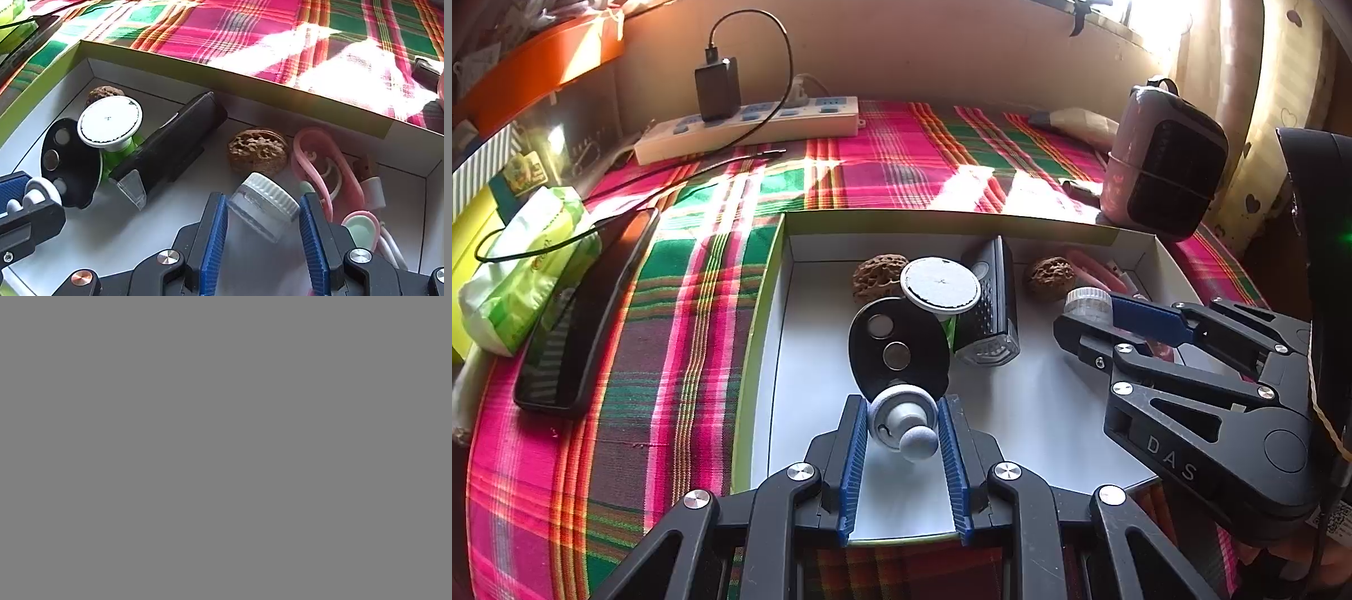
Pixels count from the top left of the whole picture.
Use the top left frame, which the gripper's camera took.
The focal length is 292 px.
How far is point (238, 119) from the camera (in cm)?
16.5
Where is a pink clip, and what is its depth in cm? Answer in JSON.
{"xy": [322, 170], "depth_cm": 13.5}
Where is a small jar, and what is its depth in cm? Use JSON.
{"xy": [265, 206], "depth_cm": 11.0}
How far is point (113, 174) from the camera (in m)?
0.113
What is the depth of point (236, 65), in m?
0.206
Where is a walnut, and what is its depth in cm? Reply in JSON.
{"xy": [258, 150], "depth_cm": 13.0}
